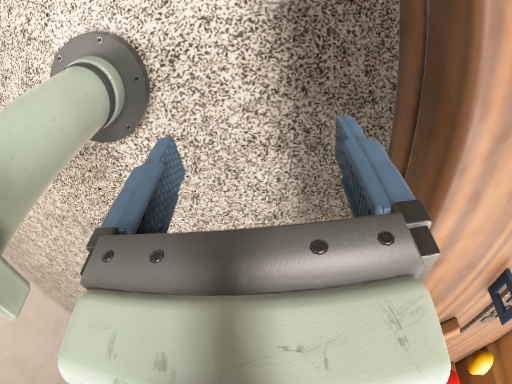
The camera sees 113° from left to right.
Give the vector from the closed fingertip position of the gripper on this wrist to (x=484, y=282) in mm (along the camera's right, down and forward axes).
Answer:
(333, 160, 106)

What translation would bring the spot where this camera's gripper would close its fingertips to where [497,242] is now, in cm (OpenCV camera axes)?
(26.5, 8.3, 4.2)

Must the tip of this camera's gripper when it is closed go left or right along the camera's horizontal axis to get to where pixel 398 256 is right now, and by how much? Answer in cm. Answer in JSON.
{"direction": "right", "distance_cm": 3.5}

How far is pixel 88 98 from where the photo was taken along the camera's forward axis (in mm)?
648

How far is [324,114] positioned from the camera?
94.5 cm

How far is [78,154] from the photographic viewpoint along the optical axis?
42.25 inches

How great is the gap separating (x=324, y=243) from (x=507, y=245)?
0.32 metres

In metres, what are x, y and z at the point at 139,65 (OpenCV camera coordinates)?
(-0.413, -0.449, 0.780)

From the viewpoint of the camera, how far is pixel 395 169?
9.4cm

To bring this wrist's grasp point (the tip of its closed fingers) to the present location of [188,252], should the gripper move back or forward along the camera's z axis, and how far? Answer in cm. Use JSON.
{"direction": "back", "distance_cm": 8.5}

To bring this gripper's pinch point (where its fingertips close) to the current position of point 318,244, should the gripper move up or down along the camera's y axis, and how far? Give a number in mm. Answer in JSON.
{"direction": "down", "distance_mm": 41}

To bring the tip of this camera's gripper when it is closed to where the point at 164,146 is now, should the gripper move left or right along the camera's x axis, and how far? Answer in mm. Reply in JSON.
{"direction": "left", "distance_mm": 51}

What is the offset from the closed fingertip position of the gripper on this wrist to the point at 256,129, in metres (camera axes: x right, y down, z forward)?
(0.003, -0.217, 0.847)

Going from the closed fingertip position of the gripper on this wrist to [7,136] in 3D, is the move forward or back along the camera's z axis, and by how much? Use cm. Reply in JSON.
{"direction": "forward", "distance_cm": 22.6}

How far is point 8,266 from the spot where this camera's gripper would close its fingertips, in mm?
479

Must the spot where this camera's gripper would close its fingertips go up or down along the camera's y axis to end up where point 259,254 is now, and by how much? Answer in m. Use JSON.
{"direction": "down", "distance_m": 0.043}

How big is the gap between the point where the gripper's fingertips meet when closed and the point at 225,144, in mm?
918

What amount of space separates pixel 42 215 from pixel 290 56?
6.065 feet

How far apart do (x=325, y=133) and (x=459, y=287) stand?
828mm

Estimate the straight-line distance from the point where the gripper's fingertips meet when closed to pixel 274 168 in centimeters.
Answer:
97.5
